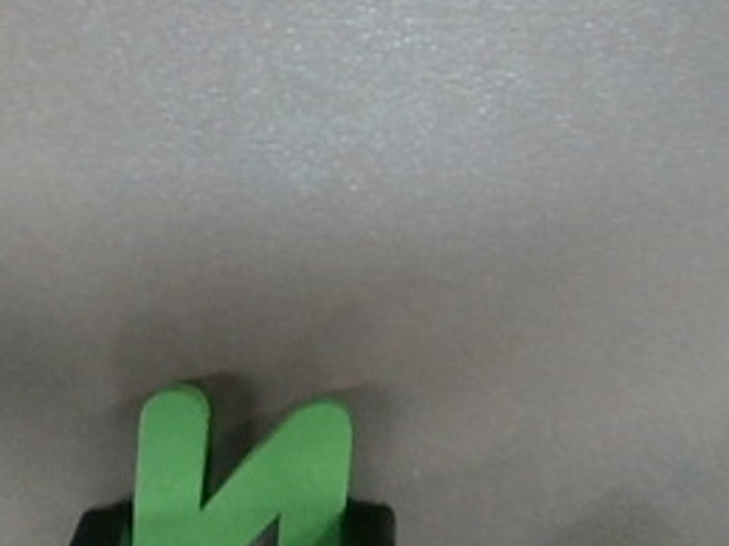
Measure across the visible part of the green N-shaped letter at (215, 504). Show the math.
Actual size ≈ 2.8 cm
Endpoints: (137, 498), (341, 514)
Size in the image = sqrt((341 - 137)^2 + (514 - 498)^2) = 205 px
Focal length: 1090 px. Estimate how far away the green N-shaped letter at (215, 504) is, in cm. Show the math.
Depth = focal length * actual size / size in the image = 1090 * 2.8 / 205 = 14.9 cm
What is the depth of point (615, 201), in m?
0.154
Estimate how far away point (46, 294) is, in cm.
15.4
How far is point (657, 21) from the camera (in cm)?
15.4
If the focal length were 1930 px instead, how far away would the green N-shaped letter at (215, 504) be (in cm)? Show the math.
Depth = focal length * actual size / size in the image = 1930 * 2.8 / 205 = 26.4 cm
